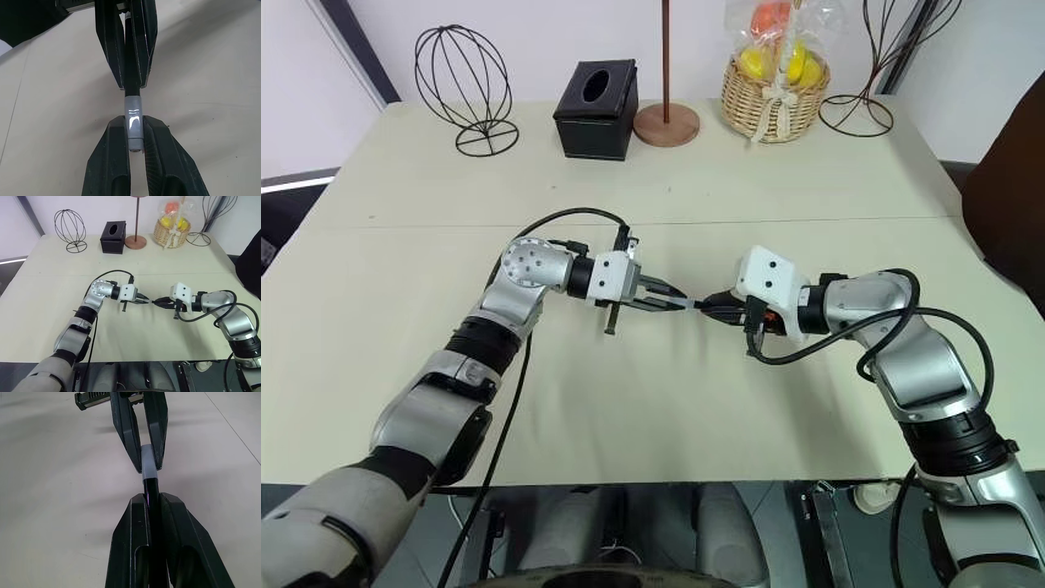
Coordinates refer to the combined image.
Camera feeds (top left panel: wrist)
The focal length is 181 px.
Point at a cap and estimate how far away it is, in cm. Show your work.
Position in the image: (133, 122)
Edge pixels: (132, 96), (136, 151)
Apparent size = √((136 - 132)² + (151 - 96)²) = 55 px
Physical size ≈ 2.9 cm
Distance from the camera = focal length · physical size / apparent size = 181 · 2.9 / 55 = 9.5 cm
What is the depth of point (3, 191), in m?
0.220
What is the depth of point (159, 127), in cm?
8.0
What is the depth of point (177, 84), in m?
0.192
